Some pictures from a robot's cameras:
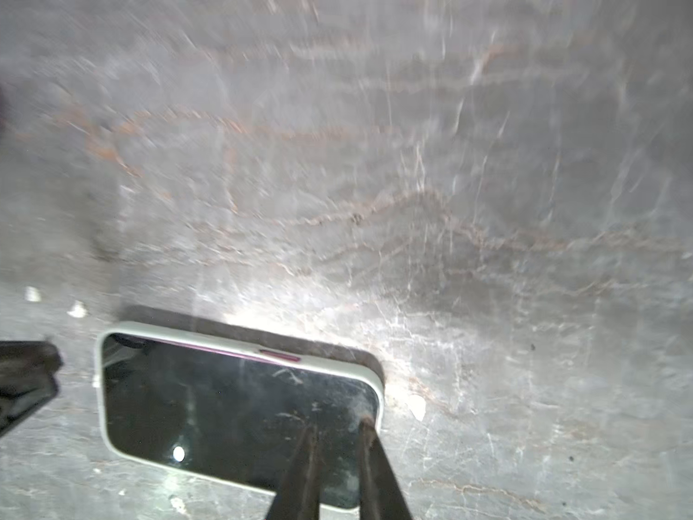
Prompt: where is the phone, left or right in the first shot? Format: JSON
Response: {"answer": "left"}

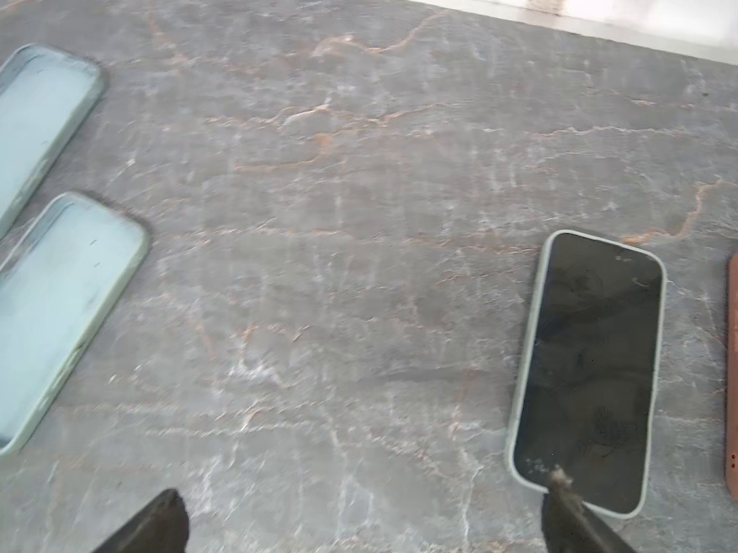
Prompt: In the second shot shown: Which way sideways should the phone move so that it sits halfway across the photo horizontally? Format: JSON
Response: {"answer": "left"}

